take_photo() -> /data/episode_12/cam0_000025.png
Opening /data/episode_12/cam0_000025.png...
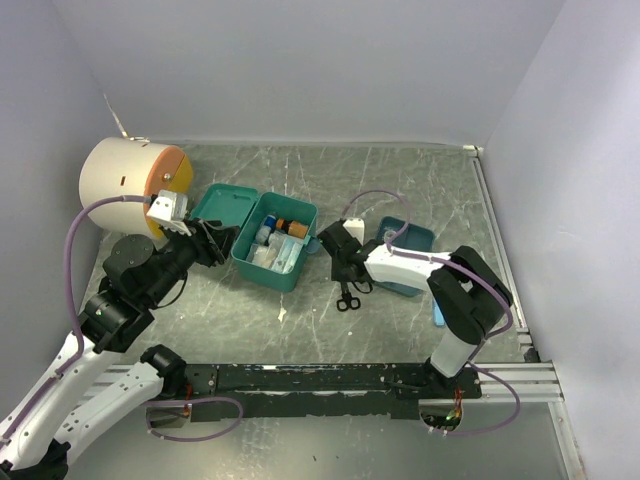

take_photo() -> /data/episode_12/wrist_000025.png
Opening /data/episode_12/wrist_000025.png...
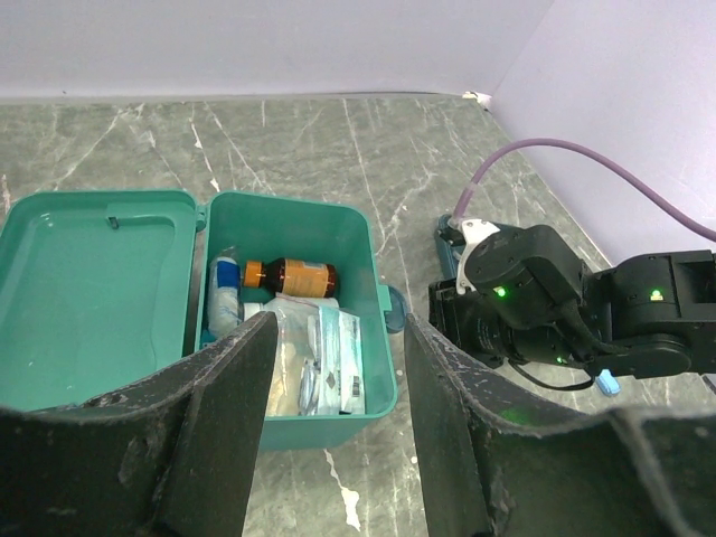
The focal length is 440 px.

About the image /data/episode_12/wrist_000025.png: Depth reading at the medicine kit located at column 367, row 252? 43.1cm
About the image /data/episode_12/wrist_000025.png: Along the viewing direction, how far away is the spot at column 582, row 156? 82.0cm
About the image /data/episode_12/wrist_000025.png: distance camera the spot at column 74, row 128 54.8cm
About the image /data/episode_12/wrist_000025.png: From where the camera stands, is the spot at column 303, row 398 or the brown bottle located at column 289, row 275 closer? the spot at column 303, row 398
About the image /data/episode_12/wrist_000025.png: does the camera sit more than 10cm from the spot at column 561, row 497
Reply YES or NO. NO
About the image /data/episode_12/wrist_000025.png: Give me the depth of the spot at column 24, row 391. 31.5cm
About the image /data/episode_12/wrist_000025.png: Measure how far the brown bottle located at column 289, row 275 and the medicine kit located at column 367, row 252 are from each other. 9.7cm
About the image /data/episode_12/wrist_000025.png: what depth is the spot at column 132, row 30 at 56.4cm
